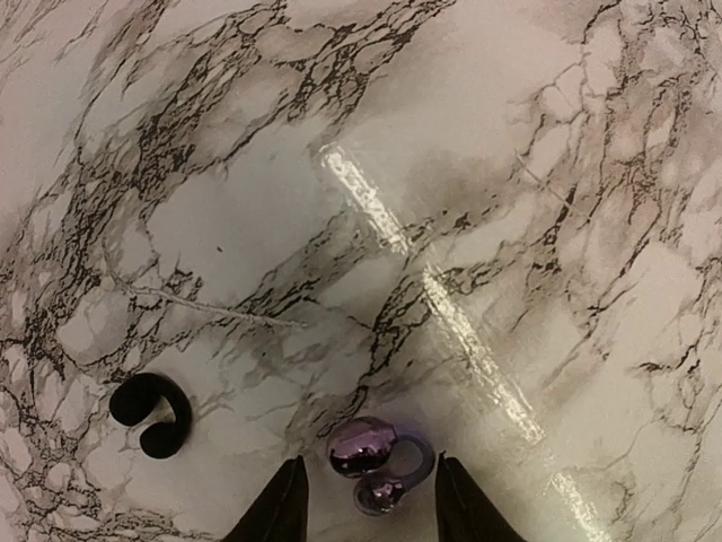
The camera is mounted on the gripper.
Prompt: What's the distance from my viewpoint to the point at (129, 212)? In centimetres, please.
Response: In camera coordinates, the point at (129, 212) has a depth of 11 centimetres.

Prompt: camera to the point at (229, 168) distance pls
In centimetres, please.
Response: From the viewpoint of this photo, the point at (229, 168) is 10 centimetres away.

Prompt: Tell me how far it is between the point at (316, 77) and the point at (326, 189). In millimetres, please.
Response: distance from the point at (316, 77) to the point at (326, 189) is roughly 36 millimetres

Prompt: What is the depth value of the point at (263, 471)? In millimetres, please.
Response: The camera sees the point at (263, 471) at a depth of 103 millimetres.

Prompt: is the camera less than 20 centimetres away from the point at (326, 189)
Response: Yes

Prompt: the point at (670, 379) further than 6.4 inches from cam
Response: No

